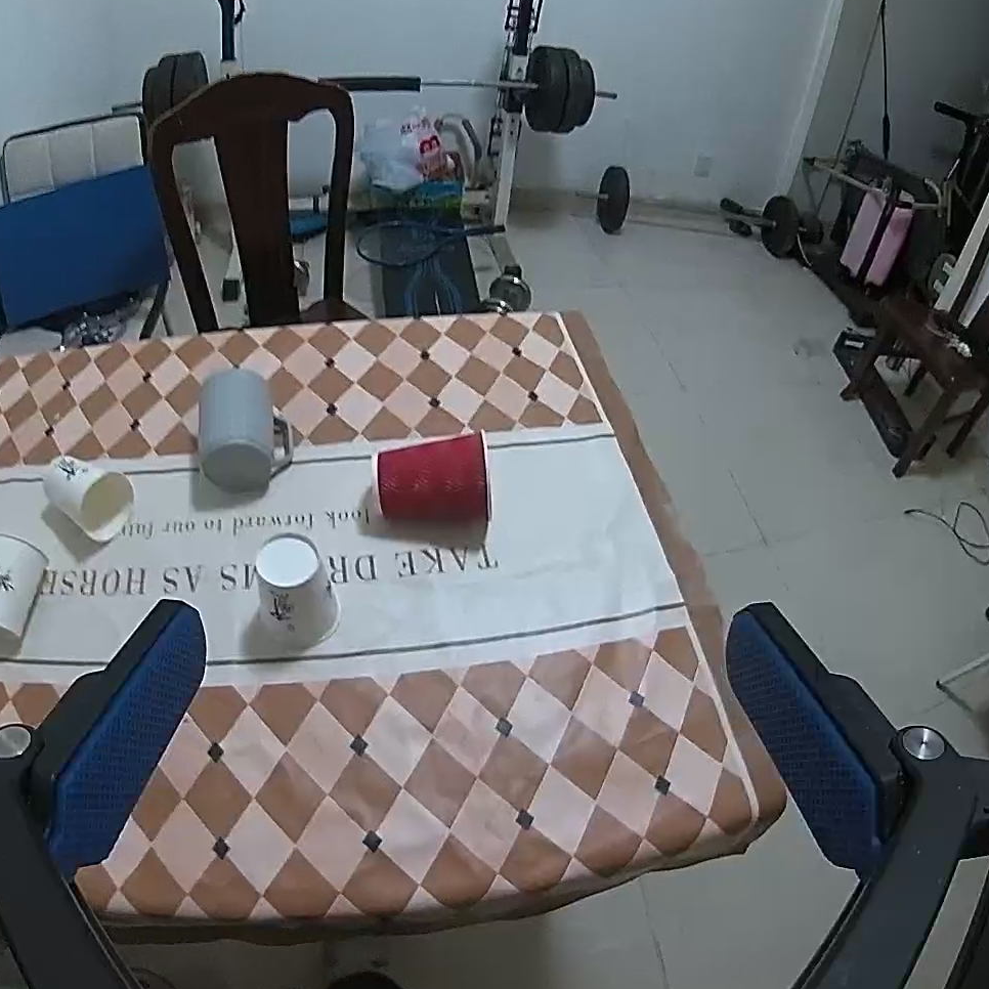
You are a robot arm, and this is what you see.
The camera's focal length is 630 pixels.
Should a rope on the upside-down white cup at (296, 589) be pulled rightwards to centre it in the frame?

yes

In photo terms, if a rope tied to the upside-down white cup at (296, 589) is pulled rightwards, does the upside-down white cup at (296, 589) move away from the centre or toward the centre?

toward the centre

